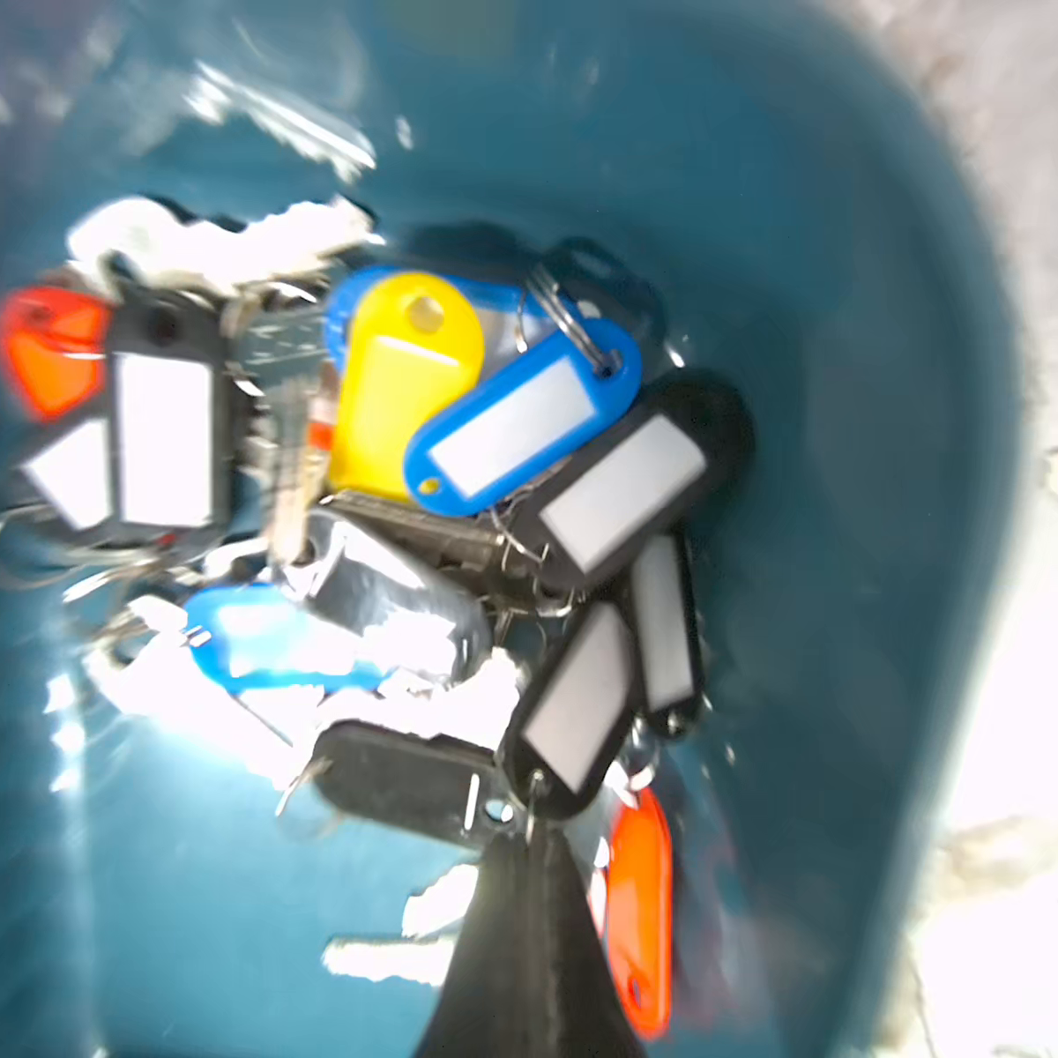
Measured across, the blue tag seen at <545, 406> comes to 1.9 centimetres.
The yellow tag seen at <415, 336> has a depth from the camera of 9.9 centimetres.
